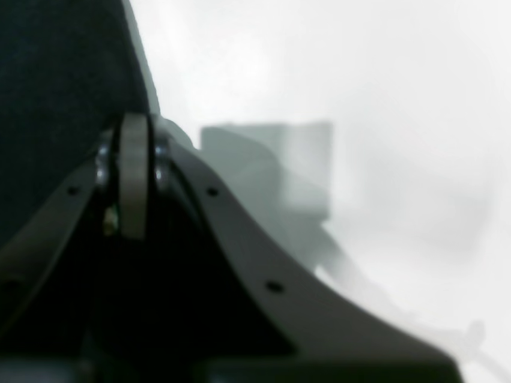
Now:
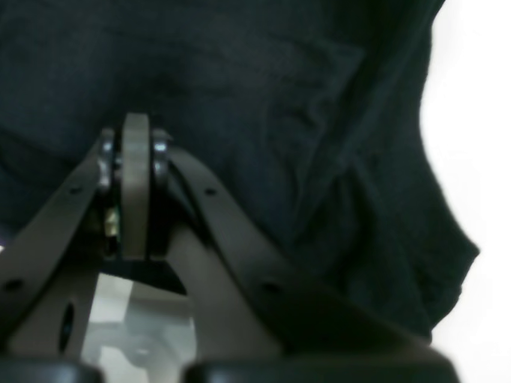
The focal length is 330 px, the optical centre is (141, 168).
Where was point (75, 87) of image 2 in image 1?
out of view
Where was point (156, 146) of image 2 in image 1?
on the gripper
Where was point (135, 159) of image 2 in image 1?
moved
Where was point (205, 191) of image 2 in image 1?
on the gripper
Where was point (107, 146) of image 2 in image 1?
on the gripper
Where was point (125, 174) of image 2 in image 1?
moved
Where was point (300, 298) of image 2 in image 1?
on the gripper
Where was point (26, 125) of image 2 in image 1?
out of view
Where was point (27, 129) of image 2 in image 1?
out of view
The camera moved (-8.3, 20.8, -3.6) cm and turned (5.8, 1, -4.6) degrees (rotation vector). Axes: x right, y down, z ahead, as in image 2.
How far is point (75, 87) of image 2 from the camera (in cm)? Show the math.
Same point in image 1: out of view, so can't triangulate
Depth ≈ 16.8 cm
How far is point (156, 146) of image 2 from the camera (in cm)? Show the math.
Same point in image 1: it moves with the camera, so can't triangulate
Depth ≈ 10.3 cm
